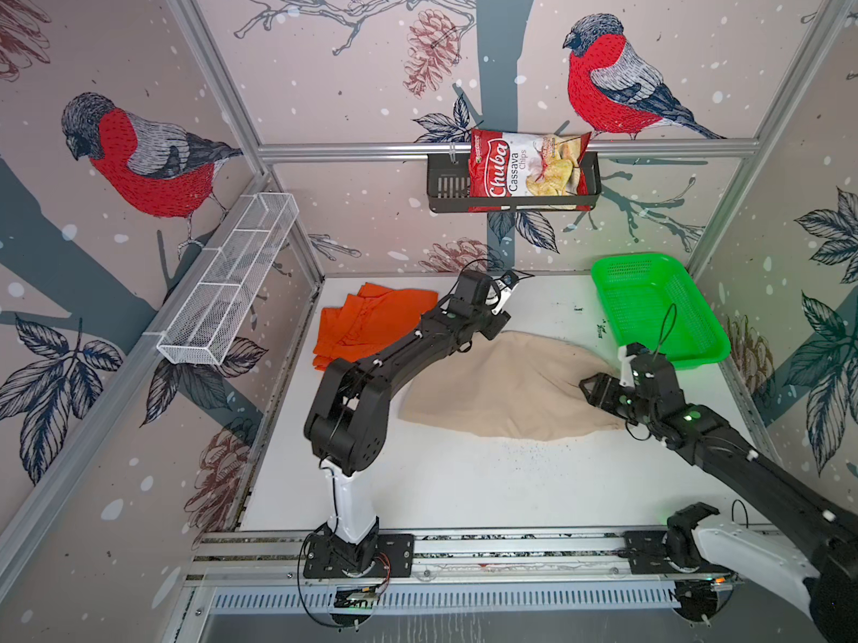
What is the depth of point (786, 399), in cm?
89.7
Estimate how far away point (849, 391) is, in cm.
73.1
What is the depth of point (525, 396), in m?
0.95
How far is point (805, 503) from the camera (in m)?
0.46
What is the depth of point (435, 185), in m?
0.95
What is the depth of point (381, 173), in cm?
101.6
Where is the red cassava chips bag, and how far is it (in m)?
(504, 163), 0.889 m
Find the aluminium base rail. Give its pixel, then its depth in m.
(527, 558), 0.759 m
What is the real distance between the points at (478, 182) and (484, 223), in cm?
25.0
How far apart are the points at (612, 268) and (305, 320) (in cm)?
92.8
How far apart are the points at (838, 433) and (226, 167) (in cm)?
137.1
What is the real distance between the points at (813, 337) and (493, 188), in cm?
74.1
